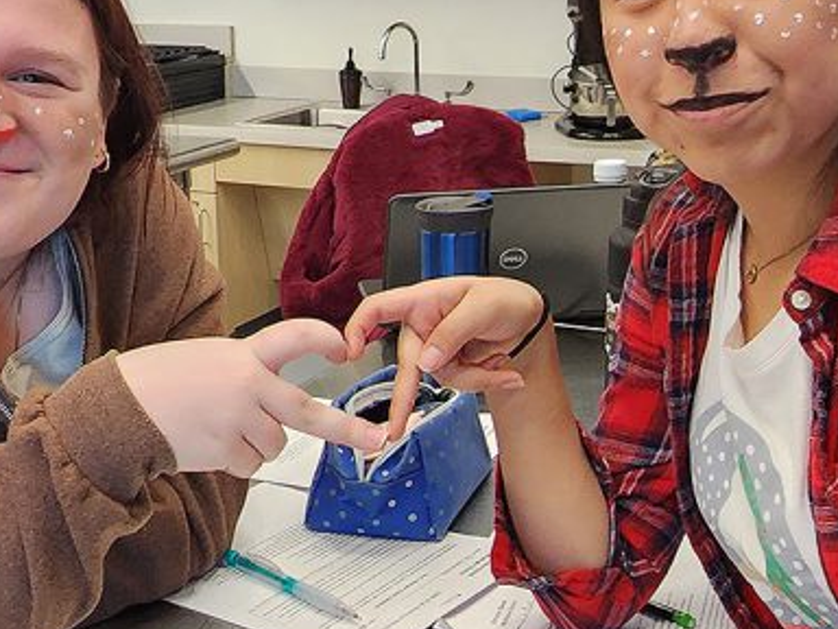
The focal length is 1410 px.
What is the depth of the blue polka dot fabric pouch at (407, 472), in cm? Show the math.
Opposite edges: (315, 466), (491, 466)
Actual span parallel to the image plane ≈ 16.4 cm
Span in the image = 491 - 315 = 176 px
Depth = focal length · actual span / span in the image = 1410 · 16.4 / 176 = 131.4 cm
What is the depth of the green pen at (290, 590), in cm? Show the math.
Opposite edges: (224, 554), (355, 618)
Actual span parallel to the image plane ≈ 12.4 cm
Span in the image = √((355 - 224)² + (618 - 554)²) = 146 px
Depth = focal length · actual span / span in the image = 1410 · 12.4 / 146 = 119.8 cm
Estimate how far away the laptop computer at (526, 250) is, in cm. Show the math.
Opposite edges: (388, 230), (609, 256)
Actual span parallel to the image plane ≈ 31.7 cm
Span in the image = √((609 - 388)² + (256 - 230)²) = 223 px
Depth = focal length · actual span / span in the image = 1410 · 31.7 / 223 = 200.4 cm
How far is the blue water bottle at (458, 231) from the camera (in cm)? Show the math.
Opposite edges: (453, 195), (453, 277)
Actual span parallel to the image plane ≈ 10.5 cm
Span in the image = 277 - 195 = 82 px
Depth = focal length · actual span / span in the image = 1410 · 10.5 / 82 = 180.5 cm
